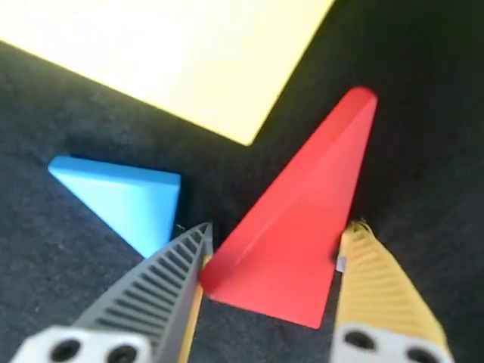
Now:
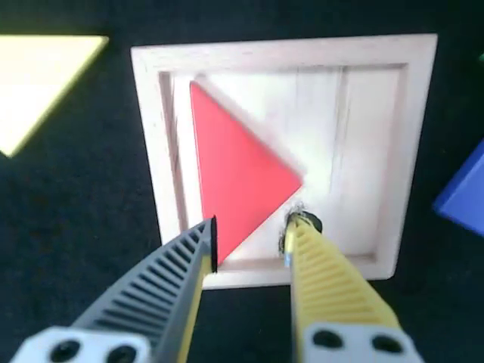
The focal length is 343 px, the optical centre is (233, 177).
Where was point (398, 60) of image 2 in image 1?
out of view
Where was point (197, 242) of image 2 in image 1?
on the gripper
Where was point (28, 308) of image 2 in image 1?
[266, 332]
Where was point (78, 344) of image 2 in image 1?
on the gripper
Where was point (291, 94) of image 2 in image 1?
out of view
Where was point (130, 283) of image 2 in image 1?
on the gripper
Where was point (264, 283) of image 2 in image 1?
out of view
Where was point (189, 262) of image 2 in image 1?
on the gripper
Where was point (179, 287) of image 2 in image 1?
on the gripper
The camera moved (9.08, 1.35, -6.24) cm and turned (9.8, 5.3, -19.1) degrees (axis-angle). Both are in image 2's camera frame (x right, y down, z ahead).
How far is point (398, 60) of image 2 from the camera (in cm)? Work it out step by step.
Match in image 1: out of view, so can't triangulate
Depth by eye ≈ 13.0 cm
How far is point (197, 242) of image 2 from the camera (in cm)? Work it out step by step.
Match in image 1: it moves with the camera, so can't triangulate
Depth by eye ≈ 11.4 cm
